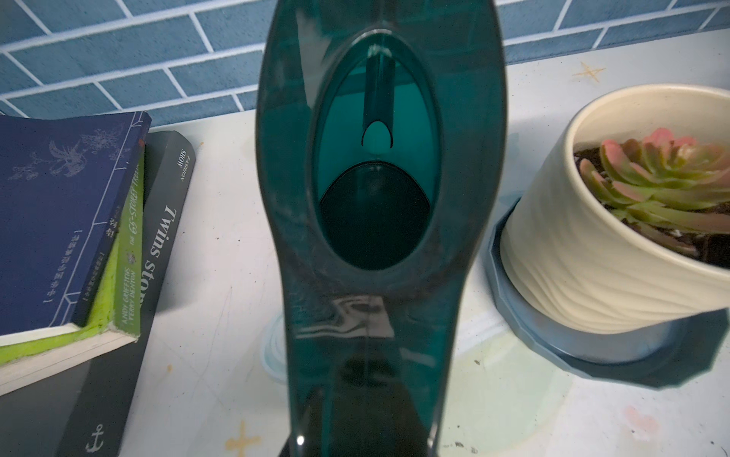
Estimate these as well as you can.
camera depth of the spot at pixel x=110, y=104	0.33 m.
farther from camera (the spot at pixel x=74, y=141 vs the spot at pixel x=56, y=25)	The spot at pixel x=56, y=25.
the spot at pixel x=251, y=94 vs the spot at pixel x=114, y=361 closest	The spot at pixel x=114, y=361.
measured depth of the spot at pixel x=573, y=124	0.13 m.
the spot at pixel x=563, y=166 z distance from camera	0.12 m.
the spot at pixel x=56, y=25 / the spot at pixel x=114, y=361 distance	0.33 m.
direct distance the spot at pixel x=74, y=141–the spot at pixel x=573, y=124	0.36 m.
